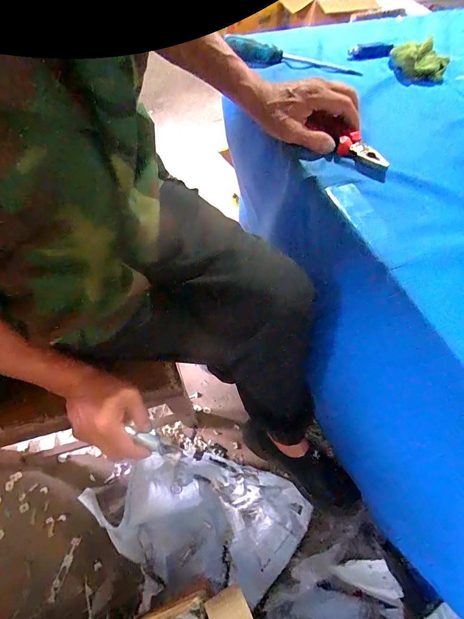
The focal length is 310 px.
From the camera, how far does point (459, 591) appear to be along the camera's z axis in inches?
18.75

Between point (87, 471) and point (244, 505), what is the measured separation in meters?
0.400

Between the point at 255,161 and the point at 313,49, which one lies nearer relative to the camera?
the point at 255,161

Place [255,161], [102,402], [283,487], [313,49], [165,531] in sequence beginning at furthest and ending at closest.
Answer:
[283,487] → [165,531] → [313,49] → [255,161] → [102,402]

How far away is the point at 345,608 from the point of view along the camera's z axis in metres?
0.616

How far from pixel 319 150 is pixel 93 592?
3.099ft

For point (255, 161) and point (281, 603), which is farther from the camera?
point (281, 603)

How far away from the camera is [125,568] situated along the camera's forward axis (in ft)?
2.256

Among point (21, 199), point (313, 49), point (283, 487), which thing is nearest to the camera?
point (21, 199)

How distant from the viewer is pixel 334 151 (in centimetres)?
42.2

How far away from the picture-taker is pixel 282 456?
662 mm

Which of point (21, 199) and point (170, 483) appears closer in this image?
point (21, 199)

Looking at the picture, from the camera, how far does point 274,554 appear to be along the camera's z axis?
71.2 centimetres

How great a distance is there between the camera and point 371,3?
1.754 meters

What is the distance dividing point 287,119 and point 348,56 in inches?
11.87

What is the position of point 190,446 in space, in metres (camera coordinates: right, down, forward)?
(-0.108, 0.356, 0.809)

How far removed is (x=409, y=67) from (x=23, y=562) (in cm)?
124.5

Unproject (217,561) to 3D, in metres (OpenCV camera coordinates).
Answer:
(-0.032, 0.564, 0.696)

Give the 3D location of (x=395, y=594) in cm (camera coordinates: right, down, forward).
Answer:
(30.7, 53.6, 58.5)

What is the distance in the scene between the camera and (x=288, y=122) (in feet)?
1.357

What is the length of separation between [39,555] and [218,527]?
39.7cm

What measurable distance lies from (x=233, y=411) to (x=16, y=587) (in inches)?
23.20

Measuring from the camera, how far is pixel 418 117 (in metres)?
0.540
